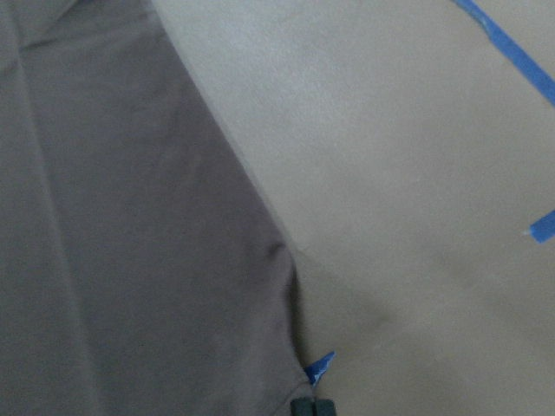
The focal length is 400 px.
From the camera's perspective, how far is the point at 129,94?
0.908ft

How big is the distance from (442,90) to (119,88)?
0.697 feet

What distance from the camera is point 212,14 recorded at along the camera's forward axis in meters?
0.282

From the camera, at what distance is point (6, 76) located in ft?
0.998

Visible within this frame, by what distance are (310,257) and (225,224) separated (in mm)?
55

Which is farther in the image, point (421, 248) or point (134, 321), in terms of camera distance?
point (134, 321)

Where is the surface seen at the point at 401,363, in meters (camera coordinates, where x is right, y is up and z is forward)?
(0.061, -0.078, 0.200)

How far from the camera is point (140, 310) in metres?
0.234

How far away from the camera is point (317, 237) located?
22.5cm

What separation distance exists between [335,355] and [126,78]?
228 mm

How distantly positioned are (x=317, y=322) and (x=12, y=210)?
217mm

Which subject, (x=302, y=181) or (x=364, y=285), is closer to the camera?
(x=364, y=285)

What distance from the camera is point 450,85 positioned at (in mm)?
234

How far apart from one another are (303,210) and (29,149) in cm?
20.0

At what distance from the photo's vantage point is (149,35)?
287mm

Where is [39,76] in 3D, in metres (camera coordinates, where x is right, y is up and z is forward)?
(-0.178, 0.097, 0.297)

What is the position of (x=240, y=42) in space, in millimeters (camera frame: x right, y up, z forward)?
(-26, 111, 271)

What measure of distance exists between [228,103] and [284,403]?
180 mm

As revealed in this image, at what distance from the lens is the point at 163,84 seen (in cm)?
27.3

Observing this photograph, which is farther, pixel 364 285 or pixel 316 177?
pixel 316 177

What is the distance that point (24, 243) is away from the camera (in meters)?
0.261
